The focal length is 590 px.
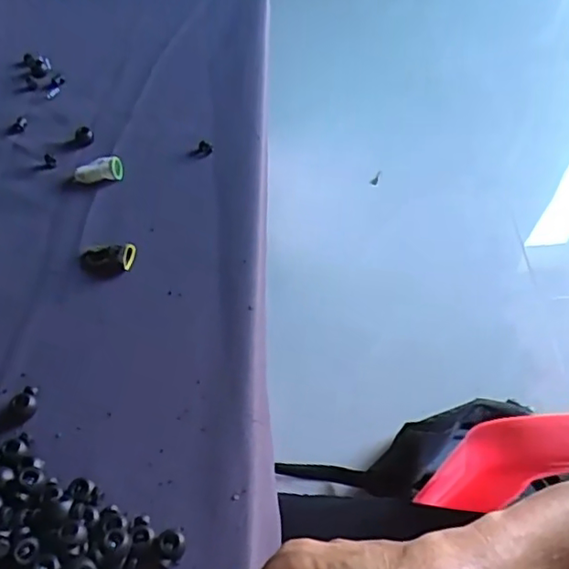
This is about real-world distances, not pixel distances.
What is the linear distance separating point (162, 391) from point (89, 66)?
0.34 meters

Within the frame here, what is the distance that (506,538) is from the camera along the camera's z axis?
24.5 cm

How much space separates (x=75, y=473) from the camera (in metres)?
0.34

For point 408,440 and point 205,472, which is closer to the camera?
point 205,472

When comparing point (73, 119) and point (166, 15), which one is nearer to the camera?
point (73, 119)

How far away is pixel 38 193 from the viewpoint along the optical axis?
1.517 feet

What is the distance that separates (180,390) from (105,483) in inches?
2.73

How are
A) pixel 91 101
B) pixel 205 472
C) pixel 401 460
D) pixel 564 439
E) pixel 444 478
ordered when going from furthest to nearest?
pixel 401 460, pixel 91 101, pixel 444 478, pixel 564 439, pixel 205 472

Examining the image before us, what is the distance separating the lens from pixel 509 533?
248 mm

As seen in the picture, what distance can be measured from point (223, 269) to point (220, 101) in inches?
7.01

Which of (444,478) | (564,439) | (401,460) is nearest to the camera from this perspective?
(564,439)

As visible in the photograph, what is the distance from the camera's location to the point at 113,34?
22.18 inches

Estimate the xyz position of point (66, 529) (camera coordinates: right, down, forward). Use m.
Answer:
(-0.112, 0.125, 0.300)

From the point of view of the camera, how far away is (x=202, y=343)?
0.39 metres

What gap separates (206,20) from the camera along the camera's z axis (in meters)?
0.57

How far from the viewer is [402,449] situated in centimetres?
84.0

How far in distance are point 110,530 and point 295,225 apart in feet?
5.19

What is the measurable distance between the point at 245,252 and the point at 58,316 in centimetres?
13.7

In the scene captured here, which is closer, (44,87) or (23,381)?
(23,381)

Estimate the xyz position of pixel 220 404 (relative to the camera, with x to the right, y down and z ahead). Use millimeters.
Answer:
(-40, 75, 365)

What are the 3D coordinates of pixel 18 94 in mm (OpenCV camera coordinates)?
(-242, -173, 534)

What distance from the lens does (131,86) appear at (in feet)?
1.76

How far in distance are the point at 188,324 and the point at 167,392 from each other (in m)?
0.05
